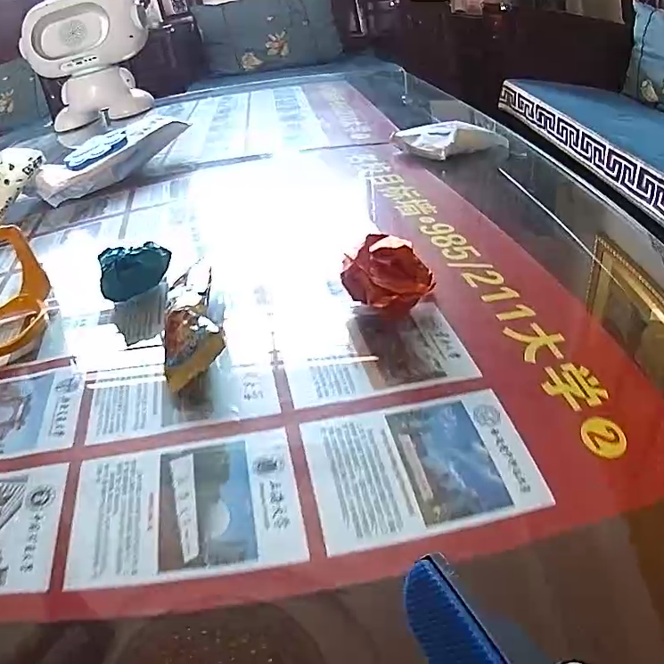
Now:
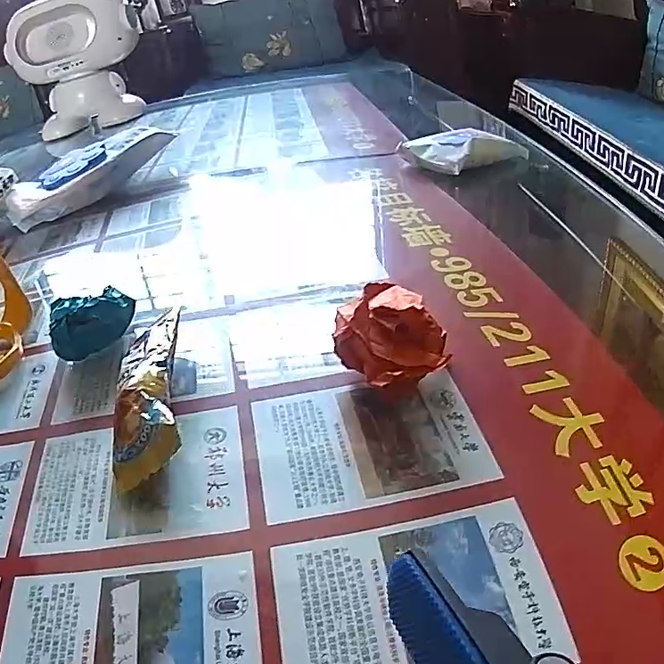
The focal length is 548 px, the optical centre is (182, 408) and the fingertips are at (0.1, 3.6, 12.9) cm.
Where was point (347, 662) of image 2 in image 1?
[368, 501]
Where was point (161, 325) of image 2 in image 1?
[200, 265]
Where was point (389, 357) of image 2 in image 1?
[386, 286]
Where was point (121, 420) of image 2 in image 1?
[172, 333]
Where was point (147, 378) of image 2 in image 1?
[192, 302]
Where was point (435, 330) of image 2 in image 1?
[423, 269]
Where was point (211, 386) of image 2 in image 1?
[238, 318]
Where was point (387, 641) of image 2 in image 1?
[398, 486]
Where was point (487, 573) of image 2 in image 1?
[474, 439]
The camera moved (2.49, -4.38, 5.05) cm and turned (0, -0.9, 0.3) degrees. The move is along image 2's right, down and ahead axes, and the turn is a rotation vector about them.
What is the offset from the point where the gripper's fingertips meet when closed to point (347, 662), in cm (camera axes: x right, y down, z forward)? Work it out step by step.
Same point in image 1: (368, 501)
Lens distortion: too large to triangulate
Depth by eye ~ 15.4 cm
Right of the camera ~ 5.2 cm
Down from the camera ~ 8.0 cm
From the fingertips = (right, down, depth) - fingertips = (5.2, 8.0, 15.4) - (0.1, 3.6, 12.9) = (5.1, 4.4, 2.5) cm
Is that point where the fingertips would close? no
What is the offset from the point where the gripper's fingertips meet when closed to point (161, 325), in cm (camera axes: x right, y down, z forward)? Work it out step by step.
Same point in image 1: (200, 265)
Lens distortion: small
Corrected for the turn = (200, 265) rotated by (0, 0.9, -0.3) degrees = (208, 265)
Parallax in y = 265 - 325 = -60 px
Pixels from centre = 265 - 408 = -143 px
Depth = (focal length * move down - pixels from centre * move ahead) / parallax = (548 * (-4.38) - (-143) * 5.05) / (-60) = (-2400.24 - (-722.15)) / (-60) = -1678.09 / (-60) = 28.0 cm
Right of the camera = (x - centre x) * depth / focal length = (161 - 182) * 28.0 / 548 = -1.1 cm
Down from the camera = (y - centre y) * depth / focal length = (325 - 408) * 28.0 / 548 = -4.2 cm
From the fingertips = (right, down, depth) - fingertips = (-1.1, -4.2, 28.0) - (0.1, 3.6, 12.9) = (-1.2, -7.8, 15.1) cm
Is that point where the fingertips would close? no
